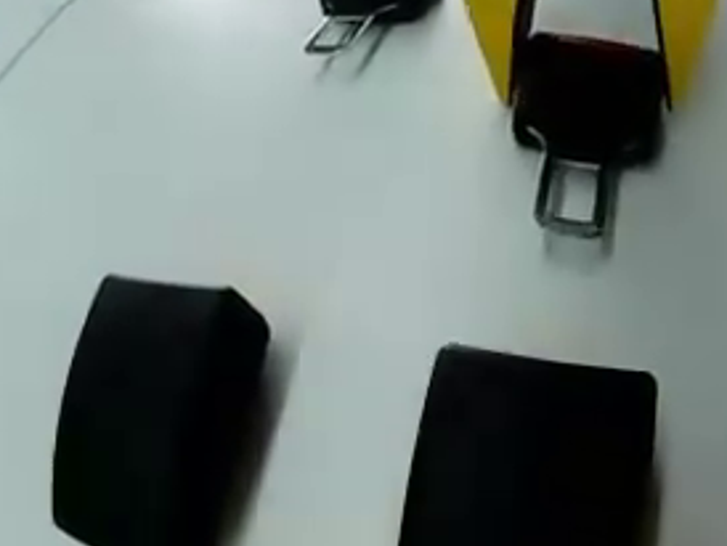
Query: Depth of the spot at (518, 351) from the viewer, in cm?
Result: 14.4 cm
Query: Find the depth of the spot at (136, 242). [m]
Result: 0.199 m
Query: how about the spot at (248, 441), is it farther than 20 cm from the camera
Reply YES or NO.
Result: NO
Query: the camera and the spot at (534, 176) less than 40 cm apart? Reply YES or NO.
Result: YES
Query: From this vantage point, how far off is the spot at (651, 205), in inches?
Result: 6.3 in
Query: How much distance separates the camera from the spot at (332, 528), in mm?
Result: 130 mm
